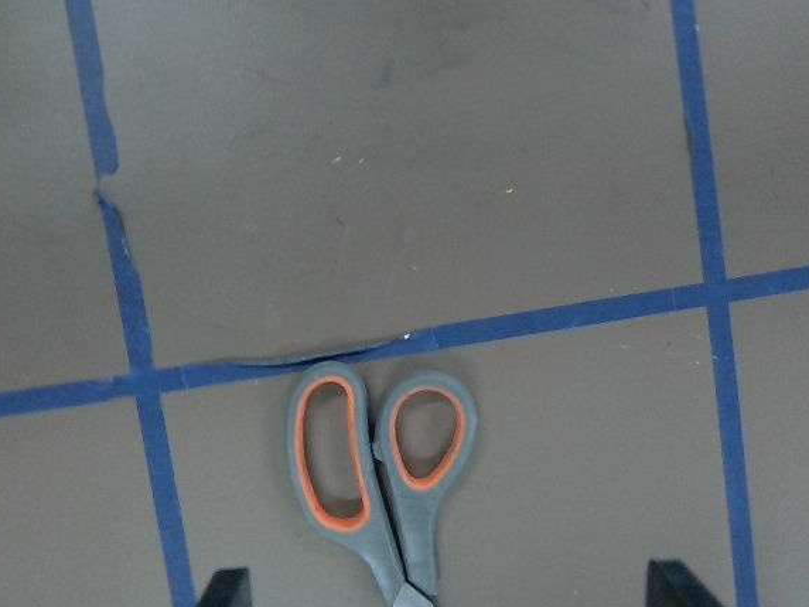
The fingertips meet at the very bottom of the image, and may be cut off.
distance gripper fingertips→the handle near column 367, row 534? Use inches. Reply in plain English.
The handle near column 367, row 534 sits 4.4in from the gripper's fingertips.
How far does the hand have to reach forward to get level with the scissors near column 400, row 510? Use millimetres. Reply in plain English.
Only counting the approach direction, the scissors near column 400, row 510 is forward of the fingertip plane by 105mm.
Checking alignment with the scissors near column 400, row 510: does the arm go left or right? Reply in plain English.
To grasp the scissors near column 400, row 510, the jaws have to slide left.
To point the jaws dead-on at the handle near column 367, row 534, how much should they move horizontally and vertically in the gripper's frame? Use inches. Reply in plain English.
The alignment correction needed for the handle near column 367, row 534 in the end effector's frame is 1.0in left and 1.2in down.
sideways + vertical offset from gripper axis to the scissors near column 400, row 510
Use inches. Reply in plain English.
Aligning the claw with the scissors near column 400, row 510 in the gripper's frame takes 0.4in left and 0.9in down.
